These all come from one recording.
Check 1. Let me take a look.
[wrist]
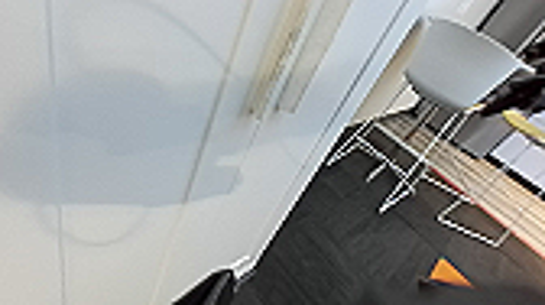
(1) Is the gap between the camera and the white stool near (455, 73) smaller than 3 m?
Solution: yes
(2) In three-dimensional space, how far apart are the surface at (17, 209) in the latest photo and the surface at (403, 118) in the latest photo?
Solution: about 3.70 m
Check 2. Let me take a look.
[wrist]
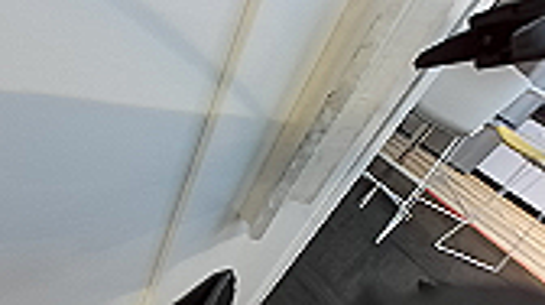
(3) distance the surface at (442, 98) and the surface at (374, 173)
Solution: about 1.09 m
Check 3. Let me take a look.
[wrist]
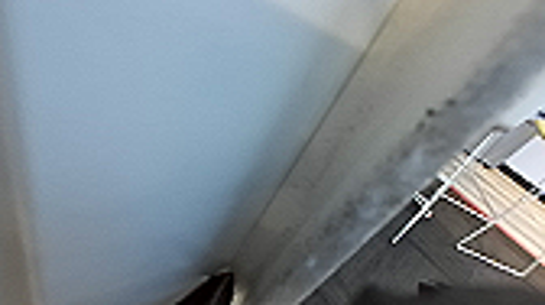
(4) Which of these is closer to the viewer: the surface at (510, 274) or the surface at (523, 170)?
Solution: the surface at (510, 274)
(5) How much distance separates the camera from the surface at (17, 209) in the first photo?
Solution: about 0.31 m
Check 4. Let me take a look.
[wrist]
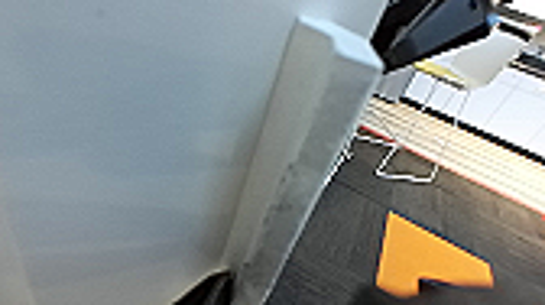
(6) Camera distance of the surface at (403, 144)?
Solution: about 2.66 m
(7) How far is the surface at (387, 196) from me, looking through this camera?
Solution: about 1.97 m
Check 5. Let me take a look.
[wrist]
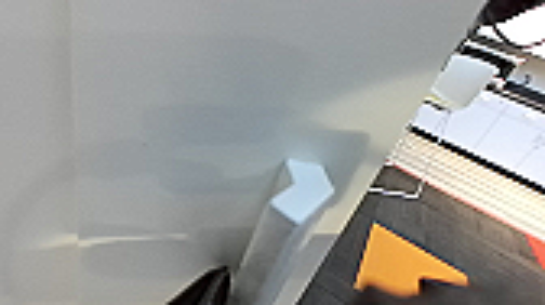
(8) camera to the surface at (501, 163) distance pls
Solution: about 3.24 m
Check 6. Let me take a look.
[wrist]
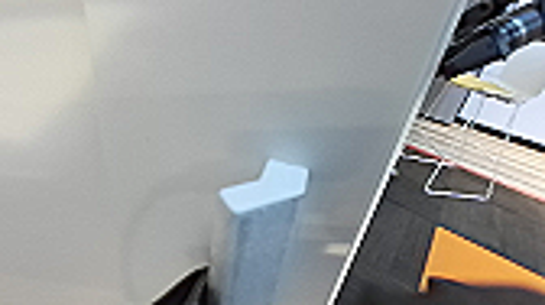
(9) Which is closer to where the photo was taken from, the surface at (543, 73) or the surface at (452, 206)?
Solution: the surface at (543, 73)
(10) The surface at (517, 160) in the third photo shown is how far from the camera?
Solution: about 3.05 m
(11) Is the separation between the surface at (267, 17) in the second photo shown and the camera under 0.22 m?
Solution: yes
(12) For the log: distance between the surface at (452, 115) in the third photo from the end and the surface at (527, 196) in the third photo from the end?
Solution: about 1.20 m
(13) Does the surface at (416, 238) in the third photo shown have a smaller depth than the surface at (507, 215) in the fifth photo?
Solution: yes
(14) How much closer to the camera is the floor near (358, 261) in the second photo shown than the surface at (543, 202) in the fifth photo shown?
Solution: 1.43 m
